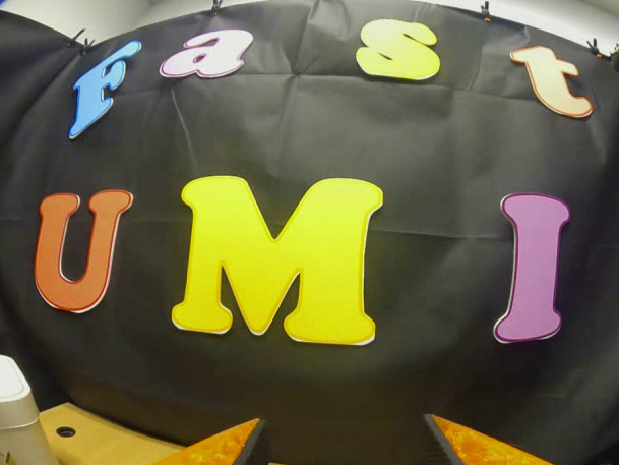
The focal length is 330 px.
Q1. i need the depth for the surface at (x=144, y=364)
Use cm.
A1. 51.2 centimetres

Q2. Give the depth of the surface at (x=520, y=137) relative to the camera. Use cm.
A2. 51.3 centimetres

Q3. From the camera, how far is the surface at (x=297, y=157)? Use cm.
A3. 54.6 centimetres

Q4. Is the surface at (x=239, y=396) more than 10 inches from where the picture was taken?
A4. Yes

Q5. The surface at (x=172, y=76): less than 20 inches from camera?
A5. No

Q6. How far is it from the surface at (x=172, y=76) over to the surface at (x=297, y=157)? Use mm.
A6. 418 millimetres

